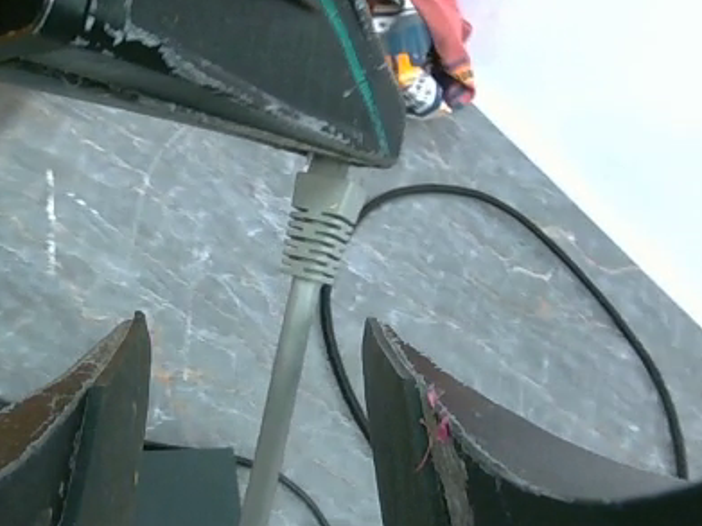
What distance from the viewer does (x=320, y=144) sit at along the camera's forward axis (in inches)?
5.18

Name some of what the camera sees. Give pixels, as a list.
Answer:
- grey cable plug [322,239]

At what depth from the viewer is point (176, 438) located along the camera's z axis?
343 millimetres

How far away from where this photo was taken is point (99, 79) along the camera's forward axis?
0.101 m

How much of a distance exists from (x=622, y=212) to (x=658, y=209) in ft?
0.094

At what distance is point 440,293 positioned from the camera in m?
0.491

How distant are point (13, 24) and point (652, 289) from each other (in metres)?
0.623

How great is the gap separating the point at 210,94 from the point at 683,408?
21.70 inches

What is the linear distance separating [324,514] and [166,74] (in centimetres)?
31.2

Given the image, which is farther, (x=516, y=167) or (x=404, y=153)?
(x=516, y=167)

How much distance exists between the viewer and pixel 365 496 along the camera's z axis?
38.4cm

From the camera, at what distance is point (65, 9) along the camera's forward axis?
77 millimetres

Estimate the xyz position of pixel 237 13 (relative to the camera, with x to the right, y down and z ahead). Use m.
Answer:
(-0.018, -0.040, 0.111)

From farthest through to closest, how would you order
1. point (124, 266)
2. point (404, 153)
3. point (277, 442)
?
point (404, 153), point (124, 266), point (277, 442)

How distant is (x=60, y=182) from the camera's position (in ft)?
1.242

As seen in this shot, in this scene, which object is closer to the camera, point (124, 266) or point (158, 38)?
point (158, 38)

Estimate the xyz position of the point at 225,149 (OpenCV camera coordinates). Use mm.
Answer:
(-83, -75, 455)

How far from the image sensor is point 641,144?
60.3 cm
